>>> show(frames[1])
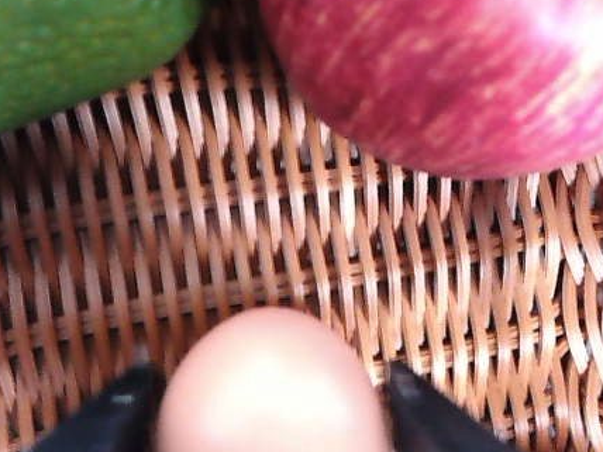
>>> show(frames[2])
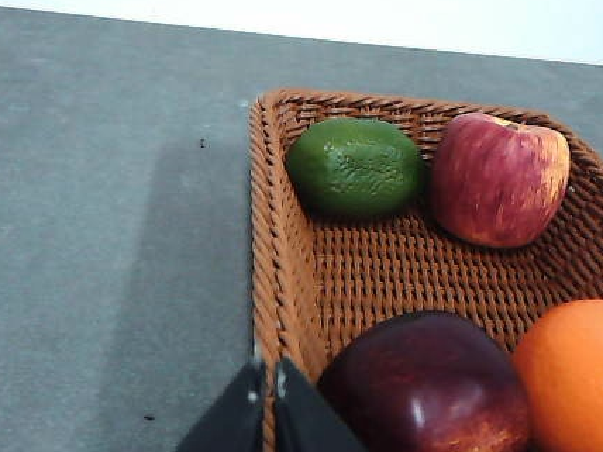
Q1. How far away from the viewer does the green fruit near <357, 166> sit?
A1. Around 34.5 cm.

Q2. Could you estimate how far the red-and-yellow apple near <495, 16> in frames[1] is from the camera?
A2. Around 6.6 cm.

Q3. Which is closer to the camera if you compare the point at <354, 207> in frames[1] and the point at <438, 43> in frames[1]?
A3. The point at <438, 43> in frames[1].

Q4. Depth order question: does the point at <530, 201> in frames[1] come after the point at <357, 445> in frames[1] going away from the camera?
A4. Yes.

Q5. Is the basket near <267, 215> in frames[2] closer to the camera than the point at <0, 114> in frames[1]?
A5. No.

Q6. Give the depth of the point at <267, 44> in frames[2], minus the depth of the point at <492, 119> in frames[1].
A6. 60.7 cm.

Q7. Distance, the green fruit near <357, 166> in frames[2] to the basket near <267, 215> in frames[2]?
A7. Around 9.0 cm.

